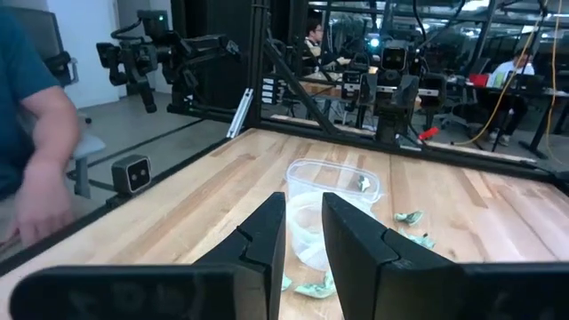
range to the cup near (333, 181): 21.1 inches
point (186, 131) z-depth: 129.4 inches
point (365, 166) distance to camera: 24.4 inches
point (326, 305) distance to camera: 11.0 inches
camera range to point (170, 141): 114.4 inches
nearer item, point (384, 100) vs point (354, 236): point (354, 236)
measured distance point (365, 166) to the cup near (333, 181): 4.8 inches
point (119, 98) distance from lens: 161.8 inches
